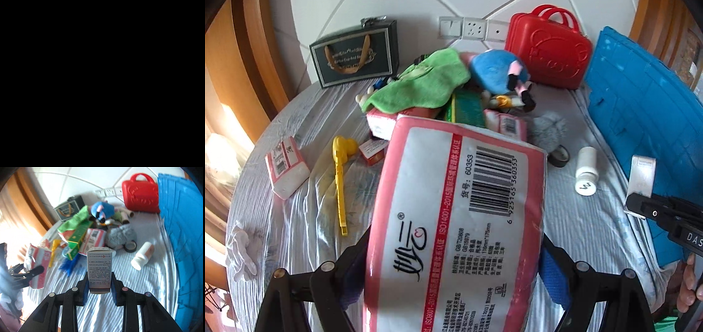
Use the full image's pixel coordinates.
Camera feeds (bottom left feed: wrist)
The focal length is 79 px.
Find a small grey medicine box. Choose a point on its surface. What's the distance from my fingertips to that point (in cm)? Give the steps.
Where the fingertips would meet: at (101, 274), depth ~ 12.9 cm
Small grey medicine box: at (99, 261), depth ~ 9.4 cm
Forward = object depth - fingertip depth = 9.4 - 12.9 = -3.5 cm
Right of the fingertips ~ -0.2 cm
Down from the fingertips ~ -2.7 cm
Total distance = sqrt(forward**2 + right**2 + down**2) = sqrt((-3.5)**2 + (-0.2)**2 + (-2.7)**2) = 4.4 cm
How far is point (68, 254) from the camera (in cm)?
26.4
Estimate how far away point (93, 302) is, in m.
0.229
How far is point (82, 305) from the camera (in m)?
0.062
